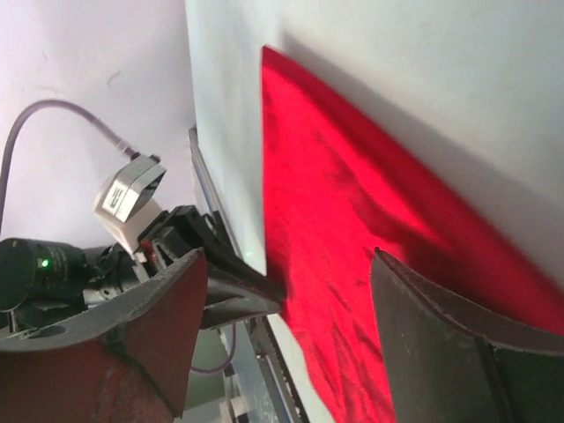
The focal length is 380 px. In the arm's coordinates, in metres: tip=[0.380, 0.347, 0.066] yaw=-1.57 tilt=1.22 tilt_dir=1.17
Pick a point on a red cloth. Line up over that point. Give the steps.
Red cloth: at (355, 198)
Spot straight below the gripper: (389, 230)
Gap right in the image ~ -0.029 m
Gap up in the image ~ 0.002 m
Image right, in the arm's axes = (cos(yaw), sin(yaw)) = (cos(-1.57), sin(-1.57)) = (0.001, -1.000)
Image up, in the arm's axes = (-sin(yaw), cos(yaw)) = (1.000, 0.001)
Move = gap right * image right + gap up * image up = -0.029 * (0.001, -1.000) + 0.002 * (1.000, 0.001) = (0.002, 0.029) m
Goal = tip + move = (0.380, 0.347) + (0.002, 0.029) = (0.382, 0.376) m
Distance to move = sqrt(0.002**2 + 0.029**2) = 0.029 m
Lined up to begin with (within 0.02 m)? 0.029 >= 0.02, so no
